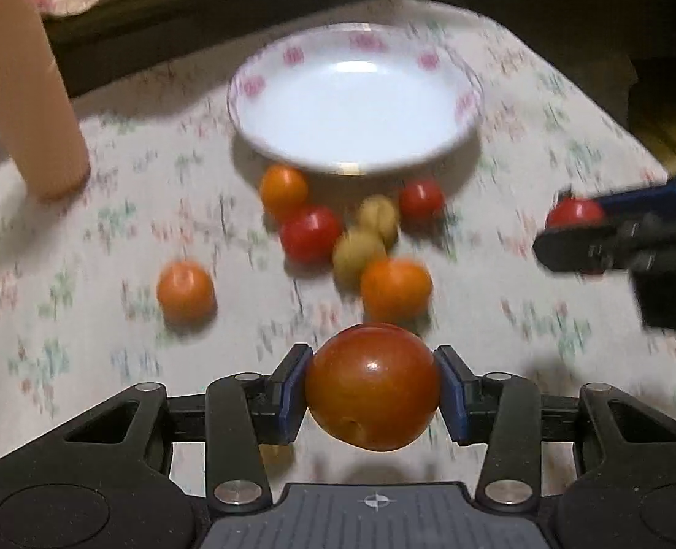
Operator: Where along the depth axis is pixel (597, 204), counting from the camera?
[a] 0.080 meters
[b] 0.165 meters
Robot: b
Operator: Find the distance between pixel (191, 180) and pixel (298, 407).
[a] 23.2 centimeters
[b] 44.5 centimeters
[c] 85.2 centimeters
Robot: a
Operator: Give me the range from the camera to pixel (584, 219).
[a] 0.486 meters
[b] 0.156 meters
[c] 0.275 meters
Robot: b
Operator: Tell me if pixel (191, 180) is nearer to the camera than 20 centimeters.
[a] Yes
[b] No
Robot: b
